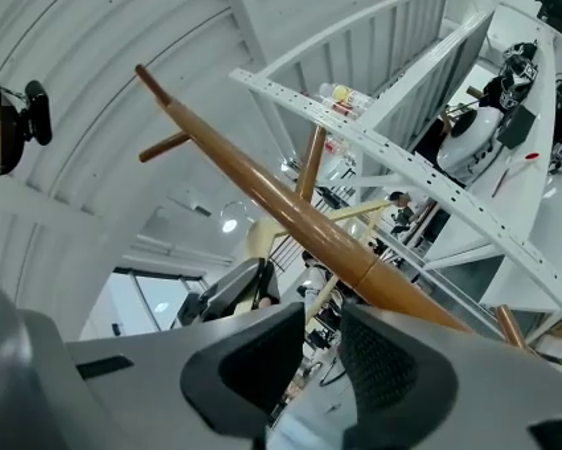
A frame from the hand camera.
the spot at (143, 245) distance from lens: 4.4 meters
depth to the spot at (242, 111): 1.8 meters
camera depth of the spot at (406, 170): 0.3 meters
